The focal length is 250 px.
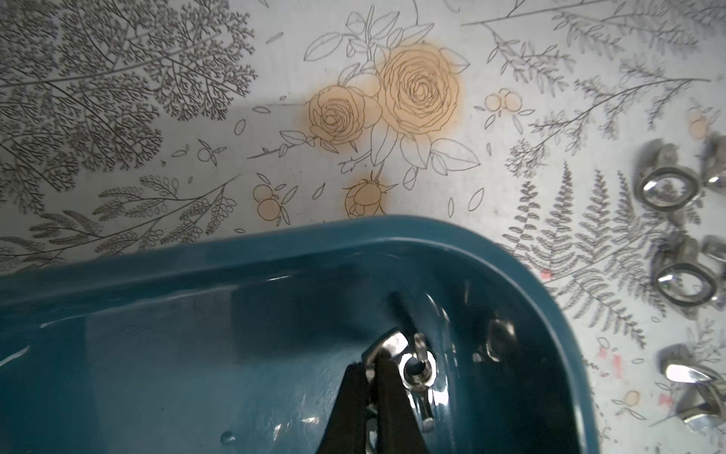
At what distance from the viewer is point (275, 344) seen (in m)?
0.115

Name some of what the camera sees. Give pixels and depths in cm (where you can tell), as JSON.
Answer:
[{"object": "storage box", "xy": [235, 251]}, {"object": "wing nut", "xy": [416, 369], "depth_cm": 11.5}]

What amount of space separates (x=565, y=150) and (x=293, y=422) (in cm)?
18.0

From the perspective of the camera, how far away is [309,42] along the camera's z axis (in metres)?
0.117

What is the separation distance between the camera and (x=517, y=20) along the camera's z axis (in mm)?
125

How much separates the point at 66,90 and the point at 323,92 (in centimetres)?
10.9

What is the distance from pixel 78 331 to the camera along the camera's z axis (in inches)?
4.30

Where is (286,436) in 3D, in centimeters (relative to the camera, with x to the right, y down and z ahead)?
(-3.7, 9.0, 11.8)

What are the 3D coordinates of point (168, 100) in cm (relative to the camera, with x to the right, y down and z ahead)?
(-8.8, -5.3, 11.3)

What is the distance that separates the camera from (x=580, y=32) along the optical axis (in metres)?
0.128

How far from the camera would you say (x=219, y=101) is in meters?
0.115

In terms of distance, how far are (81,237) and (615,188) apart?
0.255m

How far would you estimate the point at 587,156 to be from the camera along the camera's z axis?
0.426ft

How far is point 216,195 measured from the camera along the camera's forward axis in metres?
0.116

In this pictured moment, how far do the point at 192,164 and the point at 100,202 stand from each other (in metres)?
0.042
